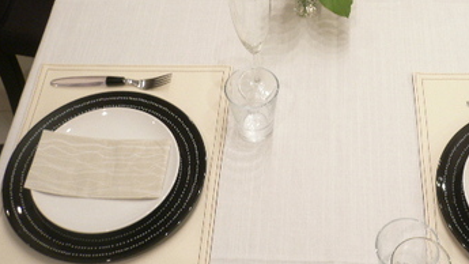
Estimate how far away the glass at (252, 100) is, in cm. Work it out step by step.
Endpoints: (251, 67), (251, 142)
True size ≈ 11.8 cm
Size in pixels = 142 - 67 = 75 px
Focal length ≈ 690 px
Distance = focal length · true size / size in pixels = 690 · 11.8 / 75 = 108.6 cm
